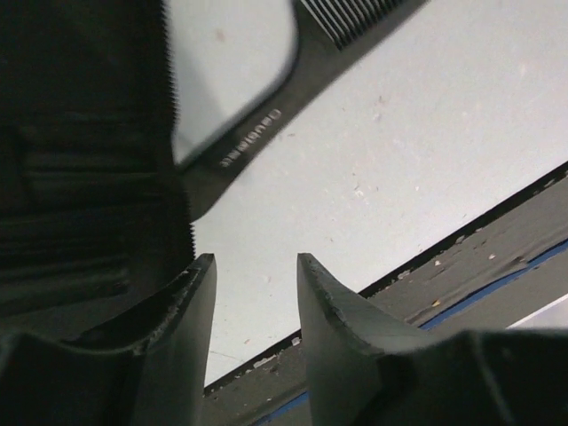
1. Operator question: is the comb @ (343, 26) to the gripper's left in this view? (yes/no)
No
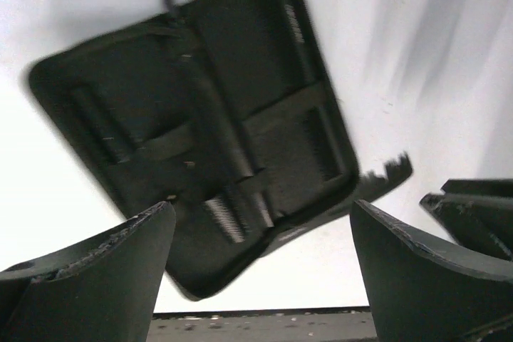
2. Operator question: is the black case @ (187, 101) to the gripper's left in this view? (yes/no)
Yes
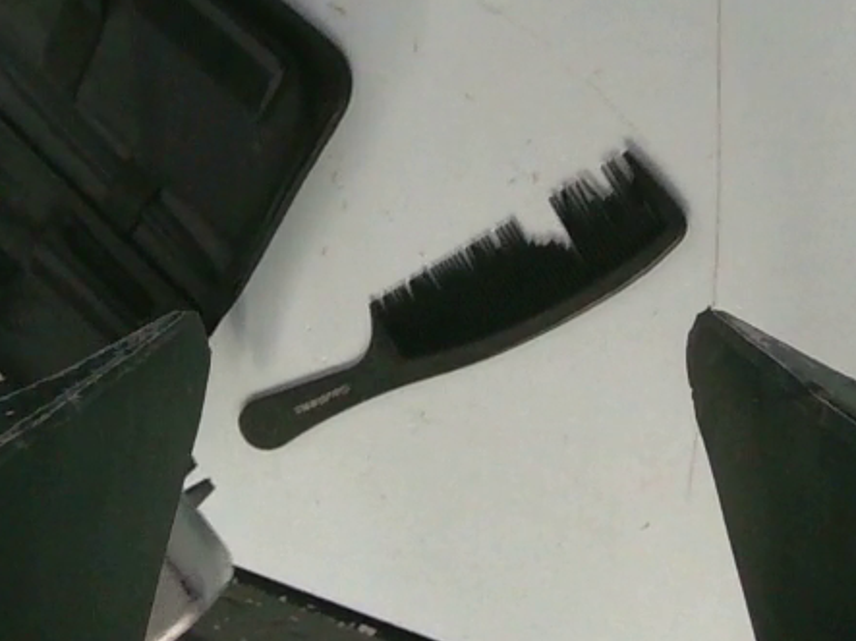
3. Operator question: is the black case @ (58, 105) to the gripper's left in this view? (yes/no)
Yes
